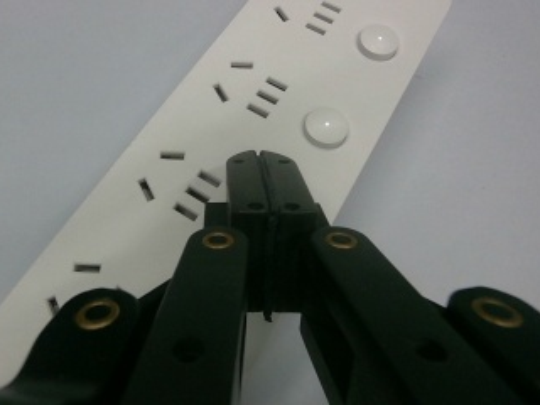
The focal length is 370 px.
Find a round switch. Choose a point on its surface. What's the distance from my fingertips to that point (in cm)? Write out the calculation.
Where the fingertips would meet: pixel (249, 186), depth ≈ 10.8 cm
Round switch: pixel (326, 127), depth ≈ 12.5 cm
Forward = object depth − fingertip depth = 12.5 − 10.8 = 1.7 cm
Right of the fingertips ≈ 2.7 cm
Down from the fingertips ≈ -2.1 cm
Distance = √(forward² + right² + down²) = √(1.7² + 2.7² + (-2.1)²) = 3.8 cm
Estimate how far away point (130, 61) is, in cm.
17.2
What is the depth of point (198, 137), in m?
0.126
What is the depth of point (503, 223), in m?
0.145
